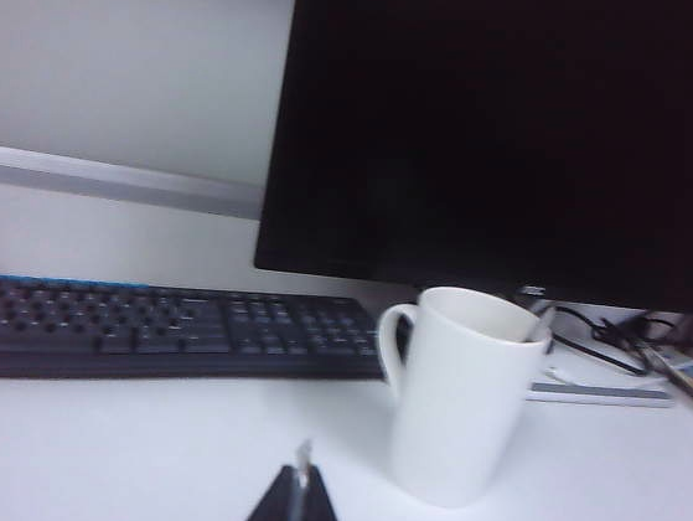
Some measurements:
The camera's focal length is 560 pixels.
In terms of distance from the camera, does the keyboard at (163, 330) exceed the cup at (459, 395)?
Yes.
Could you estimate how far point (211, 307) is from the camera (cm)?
49.6cm.
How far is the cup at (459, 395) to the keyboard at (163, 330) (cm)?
23.7cm.
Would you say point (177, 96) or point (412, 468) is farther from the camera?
Point (177, 96).
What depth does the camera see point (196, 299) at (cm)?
50.4cm.
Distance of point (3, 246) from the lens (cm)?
56.6cm.
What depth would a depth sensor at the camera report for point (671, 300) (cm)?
58.4cm.
